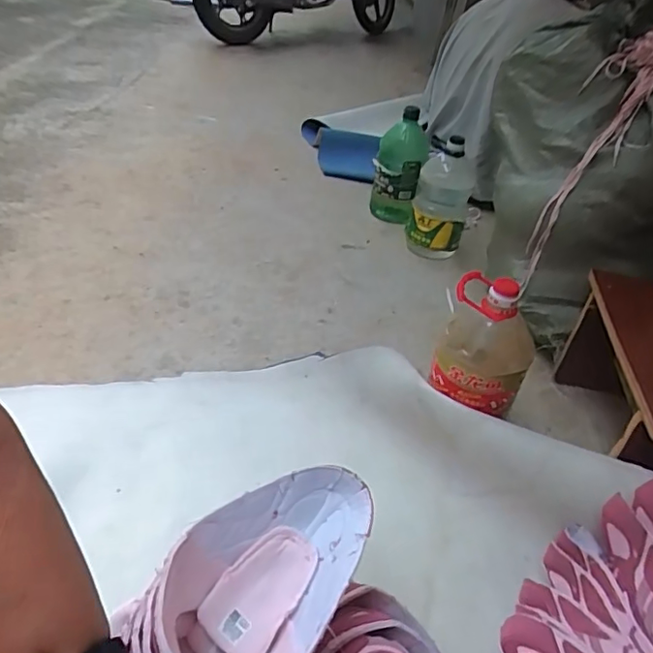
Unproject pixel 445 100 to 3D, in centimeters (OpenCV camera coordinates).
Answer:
(48.9, -93.1, 228.3)

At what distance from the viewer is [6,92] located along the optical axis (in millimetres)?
2434

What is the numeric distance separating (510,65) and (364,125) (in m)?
1.219

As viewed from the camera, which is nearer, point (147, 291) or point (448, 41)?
point (147, 291)

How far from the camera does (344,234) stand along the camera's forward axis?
5.707ft

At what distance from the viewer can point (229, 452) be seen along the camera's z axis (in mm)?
1013

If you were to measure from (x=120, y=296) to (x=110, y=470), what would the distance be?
1.765 feet

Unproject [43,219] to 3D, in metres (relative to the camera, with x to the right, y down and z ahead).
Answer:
(-0.827, -0.312, 1.619)

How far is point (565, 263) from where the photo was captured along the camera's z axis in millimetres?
1263

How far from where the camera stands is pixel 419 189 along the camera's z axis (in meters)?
1.656

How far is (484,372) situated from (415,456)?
19.5cm

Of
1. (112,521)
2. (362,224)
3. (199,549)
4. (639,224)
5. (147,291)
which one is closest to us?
(199,549)

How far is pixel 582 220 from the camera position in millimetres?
1182

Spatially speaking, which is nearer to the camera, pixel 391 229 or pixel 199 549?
pixel 199 549

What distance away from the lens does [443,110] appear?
2.242 metres

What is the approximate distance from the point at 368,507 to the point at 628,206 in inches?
37.75

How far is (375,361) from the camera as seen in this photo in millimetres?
1074

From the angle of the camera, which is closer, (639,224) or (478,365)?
(478,365)

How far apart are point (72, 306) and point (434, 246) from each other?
1009 mm

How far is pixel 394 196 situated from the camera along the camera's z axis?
1.782 meters

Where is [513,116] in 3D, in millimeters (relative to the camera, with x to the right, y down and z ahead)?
(495, -554, 1466)

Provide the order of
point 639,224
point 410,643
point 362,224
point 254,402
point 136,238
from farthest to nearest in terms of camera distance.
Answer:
point 362,224, point 136,238, point 639,224, point 254,402, point 410,643

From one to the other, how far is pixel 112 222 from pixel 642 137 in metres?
1.409
